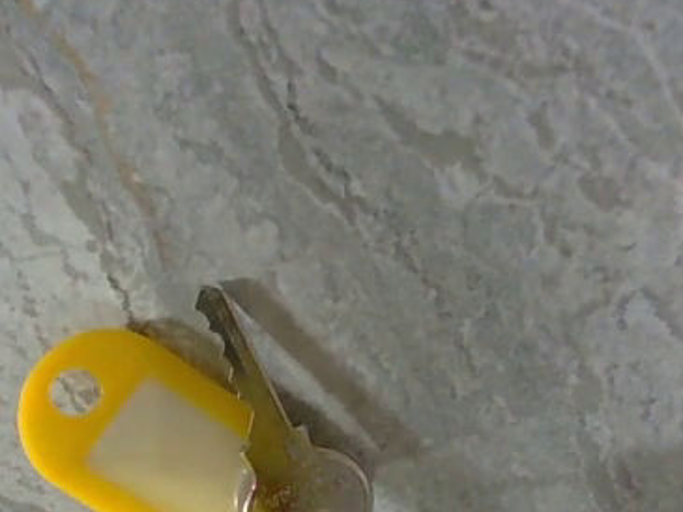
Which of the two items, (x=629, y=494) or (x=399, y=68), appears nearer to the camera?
(x=399, y=68)

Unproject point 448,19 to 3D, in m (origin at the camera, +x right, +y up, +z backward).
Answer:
(0.011, 0.024, -0.078)

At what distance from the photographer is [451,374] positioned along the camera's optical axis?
0.096 m

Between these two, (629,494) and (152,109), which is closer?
(152,109)

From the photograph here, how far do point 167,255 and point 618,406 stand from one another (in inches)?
2.44

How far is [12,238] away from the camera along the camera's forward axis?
0.088m

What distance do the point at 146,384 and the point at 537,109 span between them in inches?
2.27

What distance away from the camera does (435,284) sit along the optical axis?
0.090 m

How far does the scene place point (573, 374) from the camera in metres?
0.096

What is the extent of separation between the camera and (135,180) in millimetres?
85

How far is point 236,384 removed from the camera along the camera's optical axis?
0.311 feet

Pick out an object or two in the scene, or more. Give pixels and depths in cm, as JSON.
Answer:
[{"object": "yellow tag", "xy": [128, 443], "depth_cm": 9.3}, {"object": "silver key", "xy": [296, 488], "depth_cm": 9.7}]

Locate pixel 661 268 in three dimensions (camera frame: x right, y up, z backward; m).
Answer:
(0.038, -0.002, -0.090)

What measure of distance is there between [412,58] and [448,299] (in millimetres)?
29

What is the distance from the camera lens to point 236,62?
80 mm

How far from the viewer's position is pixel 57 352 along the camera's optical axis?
0.298ft
